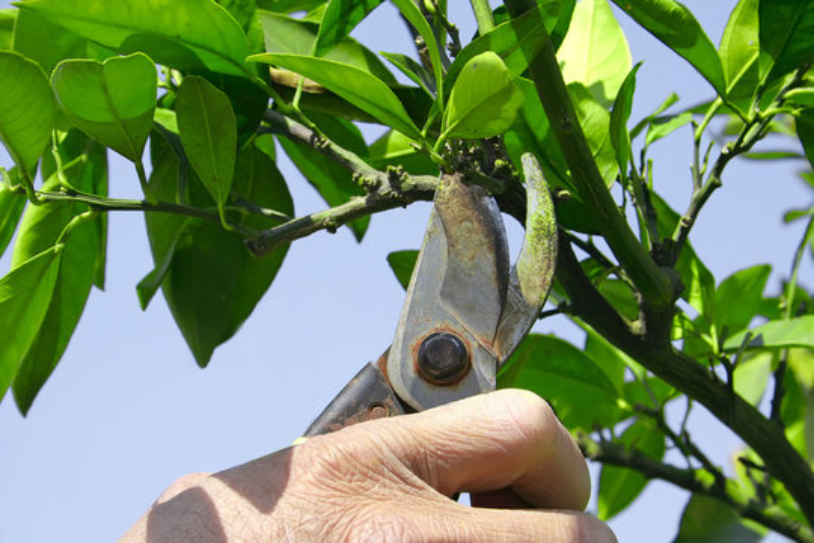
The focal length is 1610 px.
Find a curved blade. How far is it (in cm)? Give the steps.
Position in the image: (454, 293)
Opposite edges: (427, 408), (475, 187)
Span in pixels = √((475 − 427)² + (408 − 187)²) = 226 px
Physical span ≈ 6.5 cm
Depth = focal length × physical span / span in pixels = 1610 × 6.5 / 226 = 46.3 cm
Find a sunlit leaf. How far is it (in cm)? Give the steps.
Position in the image: (70, 269)
Opposite edges: (27, 411), (85, 139)
Span in pixels = √((85 − 27)² + (411 − 139)²) = 278 px
Physical span ≈ 8.5 cm
Depth = focal length × physical span / span in pixels = 1610 × 8.5 / 278 = 49.2 cm
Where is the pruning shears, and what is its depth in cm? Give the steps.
Position in the image: (459, 305)
Opposite edges: (314, 435), (543, 178)
Span in pixels = √((543 − 314)² + (435 − 178)²) = 344 px
Physical span ≈ 9.9 cm
Depth = focal length × physical span / span in pixels = 1610 × 9.9 / 344 = 46.3 cm
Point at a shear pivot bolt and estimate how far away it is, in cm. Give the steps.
Position in the image: (442, 358)
Opposite edges: (436, 332), (449, 383)
Span in pixels = √((449 − 436)² + (383 − 332)²) = 53 px
Physical span ≈ 1.5 cm
Depth = focal length × physical span / span in pixels = 1610 × 1.5 / 53 = 45.6 cm
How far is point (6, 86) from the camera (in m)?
0.436
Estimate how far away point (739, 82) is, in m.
0.505
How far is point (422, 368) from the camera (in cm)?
46.6
